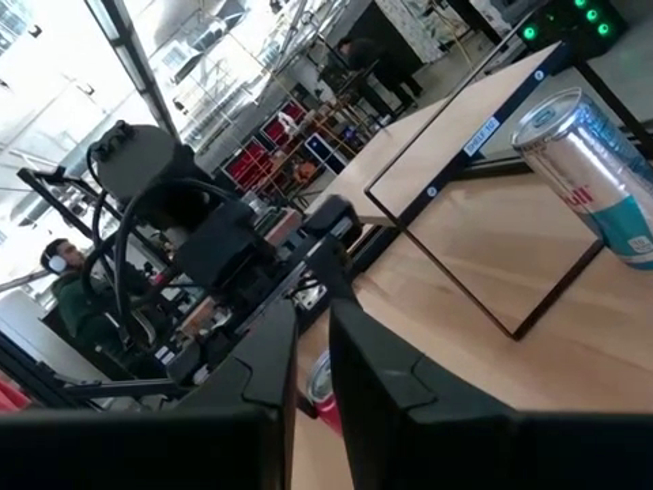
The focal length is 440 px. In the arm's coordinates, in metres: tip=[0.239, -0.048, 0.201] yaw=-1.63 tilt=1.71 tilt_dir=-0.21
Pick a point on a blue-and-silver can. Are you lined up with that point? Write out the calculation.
Blue-and-silver can: pixel (573, 147)
Spot straight below the gripper: below the image
Gap right in the image ≈ 0.163 m
Gap up in the image ≈ 0.183 m
Image right, in the arm's axes = (cos(yaw), sin(yaw)) = (cos(-1.63), sin(-1.63)) = (-0.059, -0.998)
Image up, in the arm's axes = (-sin(yaw), cos(yaw)) = (0.998, -0.059)
Move = gap right × image right + gap up × image up = 0.163 × (-0.059, -0.998) + 0.183 × (0.998, -0.059) = (0.173, -0.173) m
Goal = tip + move = (0.239, -0.048) + (0.173, -0.173) = (0.412, -0.221) m
Distance to move = √(0.173² + (-0.173)²) = 0.245 m
Lined up (within 0.02 m)? 0.245 ≥ 0.02, so no
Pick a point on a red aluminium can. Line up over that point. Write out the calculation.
Red aluminium can: pixel (320, 389)
Spot straight below the gripper: below the image
Gap right in the image ≈ -0.061 m
Gap up in the image ≈ 0.167 m
Image right, in the arm's axes = (cos(yaw), sin(yaw)) = (cos(-1.63), sin(-1.63)) = (-0.059, -0.998)
Image up, in the arm's axes = (-sin(yaw), cos(yaw)) = (0.998, -0.059)
Move = gap right × image right + gap up × image up = -0.061 × (-0.059, -0.998) + 0.167 × (0.998, -0.059) = (0.170, 0.051) m
Goal = tip + move = (0.239, -0.048) + (0.170, 0.051) = (0.409, 0.003) m
Distance to move = √(0.170² + 0.051²) = 0.177 m
Already lined up (within 0.02 m)? 0.177 ≥ 0.02, so no
